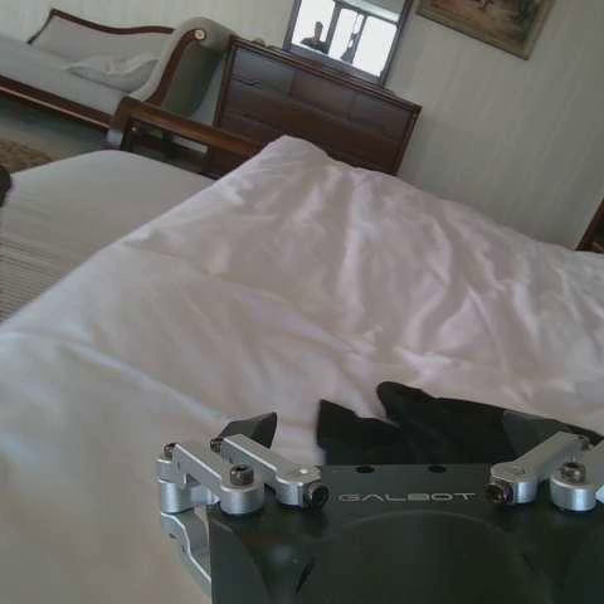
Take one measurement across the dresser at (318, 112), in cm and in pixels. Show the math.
Actual size ≈ 113.4 cm
Endpoints: (222, 80), (407, 142)
Apparent size = √((407 - 222)² + (142 - 80)²) = 195 px
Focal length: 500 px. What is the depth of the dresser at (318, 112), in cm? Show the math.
Depth = focal length × actual size / apparent size = 500 × 113.4 / 195 = 290.8 cm
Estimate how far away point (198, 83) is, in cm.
292.1
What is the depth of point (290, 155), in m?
1.295
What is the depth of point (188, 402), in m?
0.336
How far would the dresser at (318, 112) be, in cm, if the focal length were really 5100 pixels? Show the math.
Depth = focal length × actual size / apparent size = 5100 × 113.4 / 195 = 2965.8 cm
